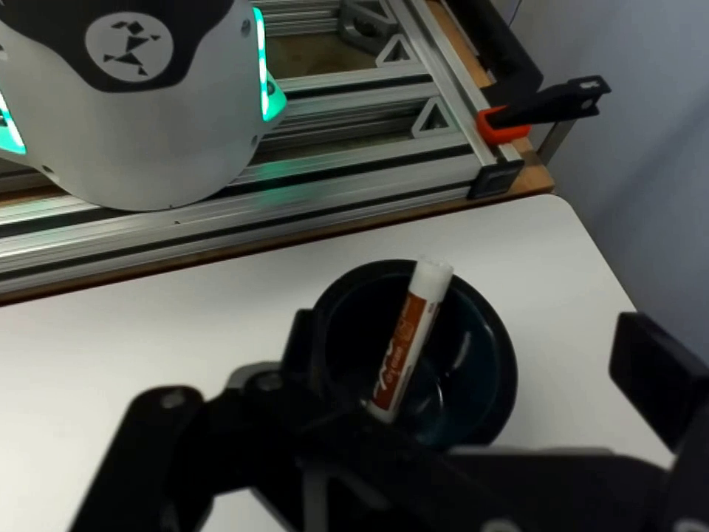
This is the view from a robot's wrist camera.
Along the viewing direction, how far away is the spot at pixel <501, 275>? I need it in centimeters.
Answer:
About 39.9 centimeters from the camera.
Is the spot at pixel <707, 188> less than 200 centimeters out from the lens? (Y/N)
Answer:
Y
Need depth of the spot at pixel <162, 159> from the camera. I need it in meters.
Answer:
Estimated at 0.310 meters.
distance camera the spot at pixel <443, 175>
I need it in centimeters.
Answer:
Looks like 39.6 centimeters.
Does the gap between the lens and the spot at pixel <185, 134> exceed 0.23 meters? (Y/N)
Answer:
Y
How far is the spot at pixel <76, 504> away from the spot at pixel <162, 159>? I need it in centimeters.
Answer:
Looks like 19.1 centimeters.
